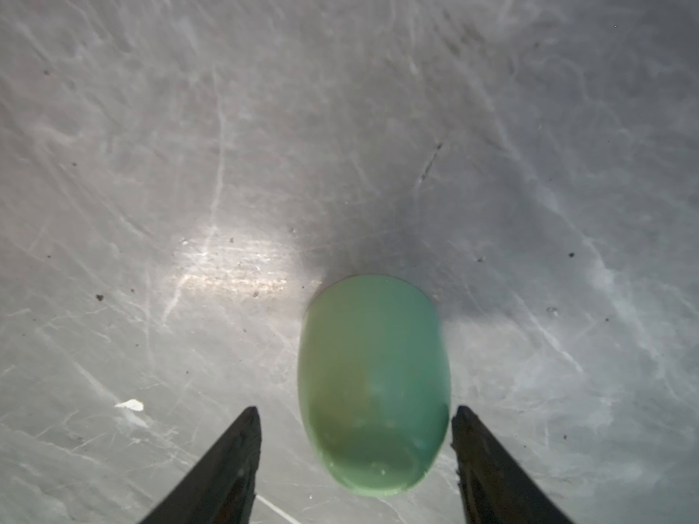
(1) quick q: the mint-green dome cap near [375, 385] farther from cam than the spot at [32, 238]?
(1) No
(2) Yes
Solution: (1)
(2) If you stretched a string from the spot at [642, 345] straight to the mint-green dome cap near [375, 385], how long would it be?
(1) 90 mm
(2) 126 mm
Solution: (2)
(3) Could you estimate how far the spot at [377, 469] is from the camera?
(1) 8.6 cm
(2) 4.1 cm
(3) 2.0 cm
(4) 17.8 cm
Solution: (1)
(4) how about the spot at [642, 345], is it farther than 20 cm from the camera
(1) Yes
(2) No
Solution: (2)
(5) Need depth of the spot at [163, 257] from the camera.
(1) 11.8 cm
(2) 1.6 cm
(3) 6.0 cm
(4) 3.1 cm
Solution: (1)
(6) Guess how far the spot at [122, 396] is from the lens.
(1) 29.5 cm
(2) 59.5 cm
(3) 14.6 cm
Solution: (3)
